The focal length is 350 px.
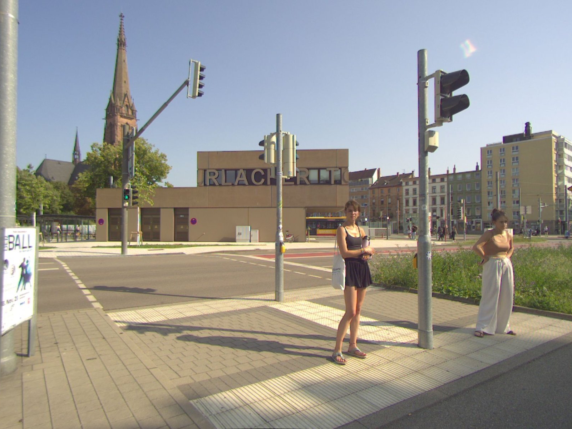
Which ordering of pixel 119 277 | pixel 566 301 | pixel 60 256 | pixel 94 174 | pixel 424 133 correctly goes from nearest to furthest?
pixel 424 133 < pixel 566 301 < pixel 119 277 < pixel 60 256 < pixel 94 174

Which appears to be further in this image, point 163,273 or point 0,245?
point 163,273

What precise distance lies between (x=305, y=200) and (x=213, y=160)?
858 centimetres

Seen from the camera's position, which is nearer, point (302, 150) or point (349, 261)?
point (349, 261)

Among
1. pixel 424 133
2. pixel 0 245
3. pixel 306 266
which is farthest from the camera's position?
pixel 306 266

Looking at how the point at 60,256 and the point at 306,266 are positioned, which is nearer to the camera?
the point at 306,266

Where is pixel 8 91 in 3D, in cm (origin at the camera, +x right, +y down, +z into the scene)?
(-255, -109, 312)

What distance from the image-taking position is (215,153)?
98.4ft

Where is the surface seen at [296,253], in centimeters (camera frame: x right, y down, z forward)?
(49, 172, 1624)

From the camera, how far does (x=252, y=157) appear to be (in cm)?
2986

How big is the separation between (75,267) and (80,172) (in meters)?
75.7

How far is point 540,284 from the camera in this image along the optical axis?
7.23m

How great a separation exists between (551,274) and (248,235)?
890 inches

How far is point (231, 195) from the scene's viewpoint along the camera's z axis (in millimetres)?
29807

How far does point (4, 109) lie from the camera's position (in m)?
3.00

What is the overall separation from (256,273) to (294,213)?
778 inches

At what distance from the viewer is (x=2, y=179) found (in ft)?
9.91

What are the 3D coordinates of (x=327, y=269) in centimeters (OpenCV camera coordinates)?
(47, 59, 401)

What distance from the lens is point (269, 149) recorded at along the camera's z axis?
698 centimetres

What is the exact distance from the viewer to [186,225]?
3018 cm

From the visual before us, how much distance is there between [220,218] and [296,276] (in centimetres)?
2103

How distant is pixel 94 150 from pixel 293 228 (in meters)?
64.1

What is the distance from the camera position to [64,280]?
7974 mm
